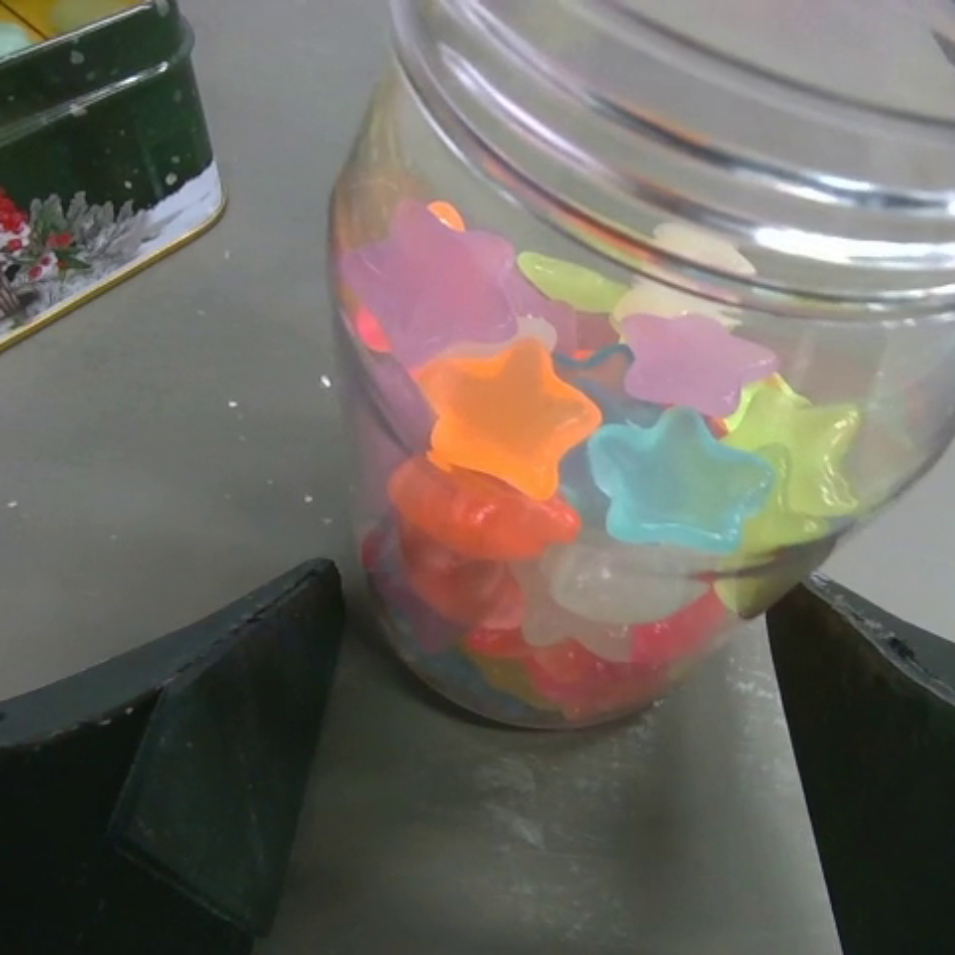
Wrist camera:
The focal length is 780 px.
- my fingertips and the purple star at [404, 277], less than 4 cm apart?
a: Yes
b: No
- b
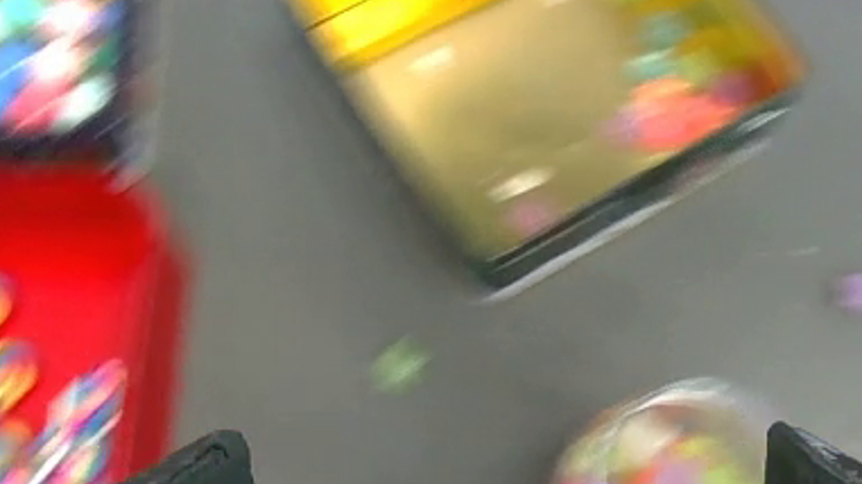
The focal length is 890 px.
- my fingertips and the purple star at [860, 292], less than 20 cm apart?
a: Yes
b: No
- b
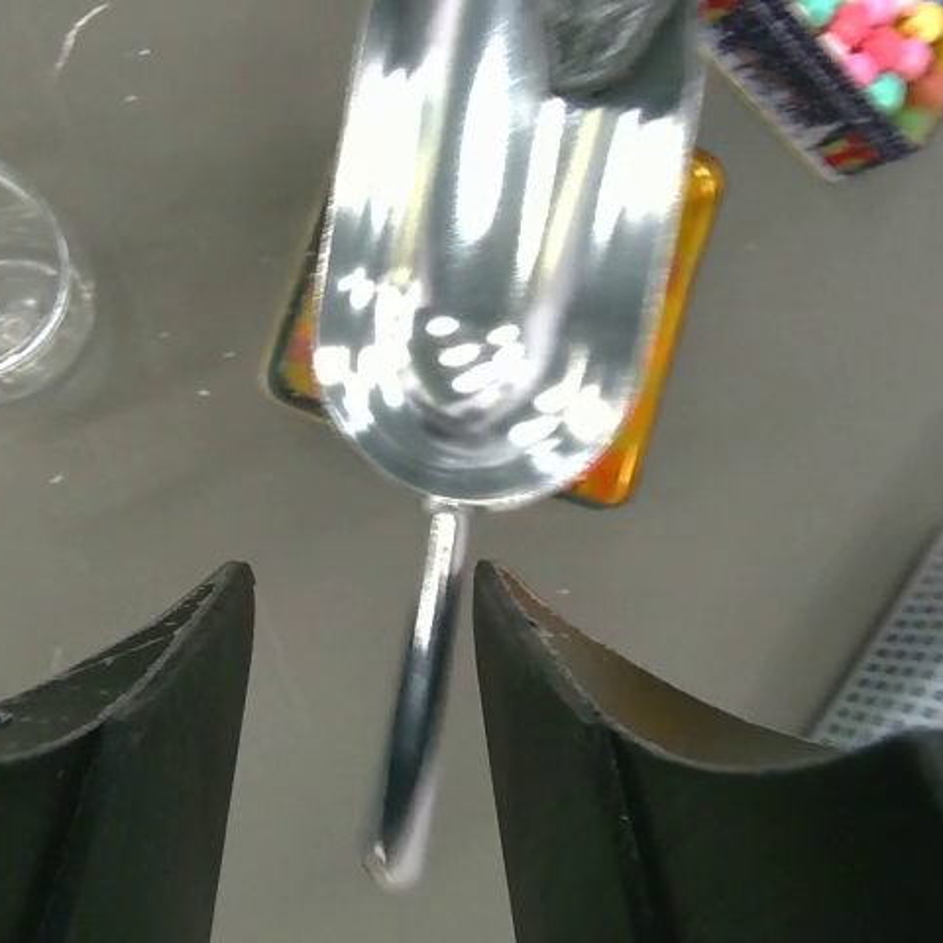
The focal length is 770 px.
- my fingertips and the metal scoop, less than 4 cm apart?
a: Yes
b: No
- b
